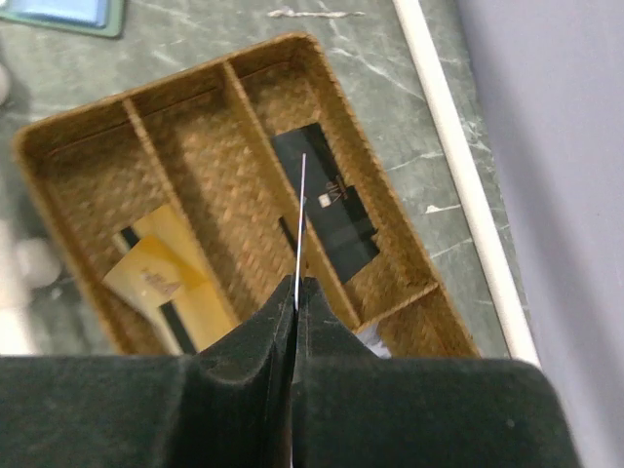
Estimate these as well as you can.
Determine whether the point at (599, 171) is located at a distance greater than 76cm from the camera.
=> no
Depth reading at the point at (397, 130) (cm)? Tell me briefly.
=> Along the camera's viewing axis, the point at (397, 130) is 44.1cm out.
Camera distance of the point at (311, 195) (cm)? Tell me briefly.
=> The camera sees the point at (311, 195) at a depth of 40.6cm.
